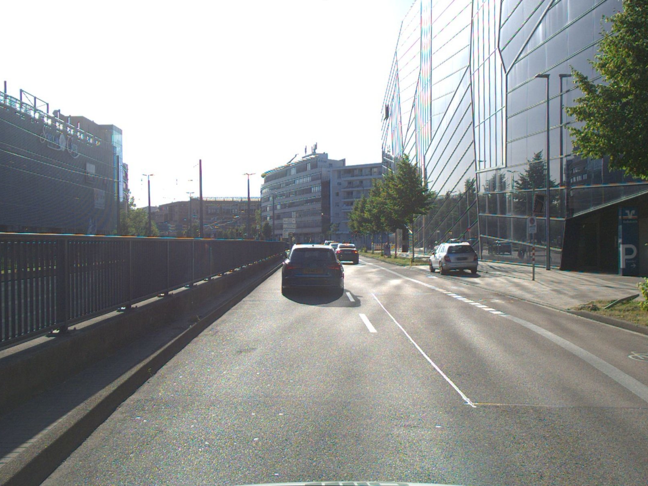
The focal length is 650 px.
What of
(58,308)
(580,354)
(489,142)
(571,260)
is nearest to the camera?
(58,308)

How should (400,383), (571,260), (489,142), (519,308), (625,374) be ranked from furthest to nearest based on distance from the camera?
(489,142) > (571,260) > (519,308) > (625,374) > (400,383)

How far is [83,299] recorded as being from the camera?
740 centimetres

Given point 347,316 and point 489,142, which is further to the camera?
point 489,142

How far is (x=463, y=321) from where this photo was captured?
41.1 feet

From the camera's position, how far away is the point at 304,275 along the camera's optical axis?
18.1 m

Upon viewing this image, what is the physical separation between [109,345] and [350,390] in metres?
3.03

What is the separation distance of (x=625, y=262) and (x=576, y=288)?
672cm

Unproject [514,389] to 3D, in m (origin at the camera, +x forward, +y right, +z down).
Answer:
(6.91, 2.00, 1.47)

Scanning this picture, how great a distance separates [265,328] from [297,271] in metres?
6.94

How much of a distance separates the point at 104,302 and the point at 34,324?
2.08 metres

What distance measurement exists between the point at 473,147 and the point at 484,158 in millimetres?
2829

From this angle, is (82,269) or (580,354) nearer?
(82,269)

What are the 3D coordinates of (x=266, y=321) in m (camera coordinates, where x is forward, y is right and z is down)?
(12.17, -1.07, 1.39)

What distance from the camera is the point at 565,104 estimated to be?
518 inches

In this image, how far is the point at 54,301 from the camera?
6.54 m

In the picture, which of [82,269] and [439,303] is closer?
[82,269]

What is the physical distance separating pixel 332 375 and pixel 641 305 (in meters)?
9.49

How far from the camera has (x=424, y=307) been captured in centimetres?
1508

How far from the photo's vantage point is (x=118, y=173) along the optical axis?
2558 inches

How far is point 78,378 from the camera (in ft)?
20.8

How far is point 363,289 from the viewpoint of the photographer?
66.3 feet

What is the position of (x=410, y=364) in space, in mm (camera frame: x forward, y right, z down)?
(8193, 1082, 1449)
